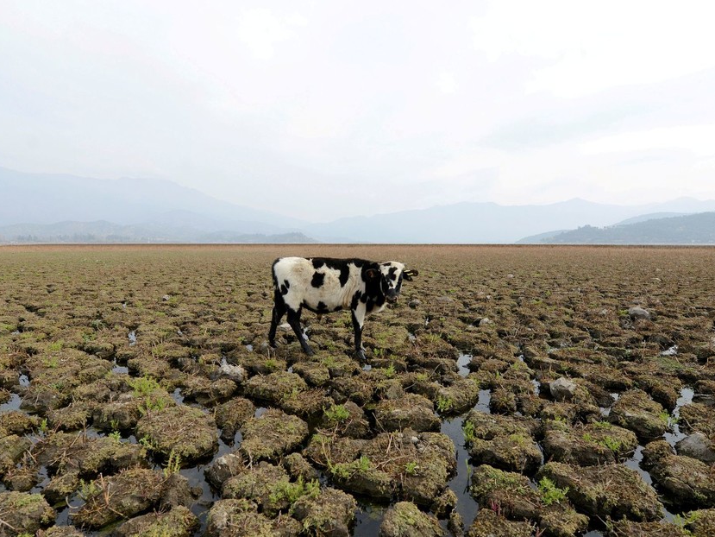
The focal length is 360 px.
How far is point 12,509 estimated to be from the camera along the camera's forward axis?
10.5ft

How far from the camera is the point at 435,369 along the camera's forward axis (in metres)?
7.05

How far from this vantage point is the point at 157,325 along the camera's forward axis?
955cm

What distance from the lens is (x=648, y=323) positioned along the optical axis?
1015cm

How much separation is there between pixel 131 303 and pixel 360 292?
910cm

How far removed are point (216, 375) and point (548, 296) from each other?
12702 millimetres

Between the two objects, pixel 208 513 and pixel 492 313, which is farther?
pixel 492 313

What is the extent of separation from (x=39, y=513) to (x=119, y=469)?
81 cm

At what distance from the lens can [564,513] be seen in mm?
3564

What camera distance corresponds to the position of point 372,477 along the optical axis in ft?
12.8

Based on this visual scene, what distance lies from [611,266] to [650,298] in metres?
14.6

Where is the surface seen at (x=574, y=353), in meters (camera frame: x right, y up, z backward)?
(4.62, -1.83, -7.90)

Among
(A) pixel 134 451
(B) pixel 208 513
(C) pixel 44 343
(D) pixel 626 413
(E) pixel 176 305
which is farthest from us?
(E) pixel 176 305

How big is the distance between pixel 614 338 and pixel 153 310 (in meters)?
13.0

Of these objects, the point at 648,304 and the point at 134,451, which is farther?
the point at 648,304

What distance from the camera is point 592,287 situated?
54.5ft

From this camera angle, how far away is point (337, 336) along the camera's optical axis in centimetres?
919

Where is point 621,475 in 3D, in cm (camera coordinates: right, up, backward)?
(285, -225, -404)

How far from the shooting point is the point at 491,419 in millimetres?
5228

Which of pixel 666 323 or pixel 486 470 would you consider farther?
pixel 666 323

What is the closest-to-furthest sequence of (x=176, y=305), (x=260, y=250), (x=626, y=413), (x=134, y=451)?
1. (x=134, y=451)
2. (x=626, y=413)
3. (x=176, y=305)
4. (x=260, y=250)

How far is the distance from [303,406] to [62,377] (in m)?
4.29

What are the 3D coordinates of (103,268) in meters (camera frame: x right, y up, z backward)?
(-17.15, -0.05, -23.36)
